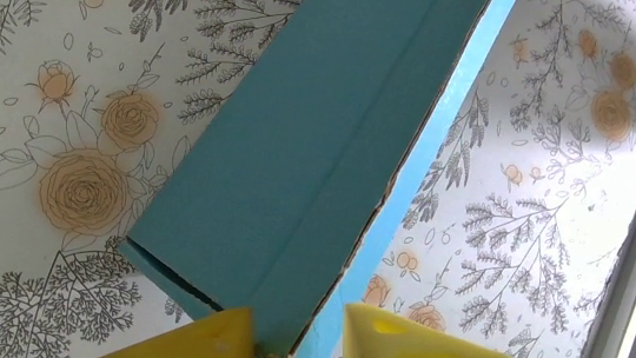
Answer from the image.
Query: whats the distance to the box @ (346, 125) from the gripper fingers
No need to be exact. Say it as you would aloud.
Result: six centimetres
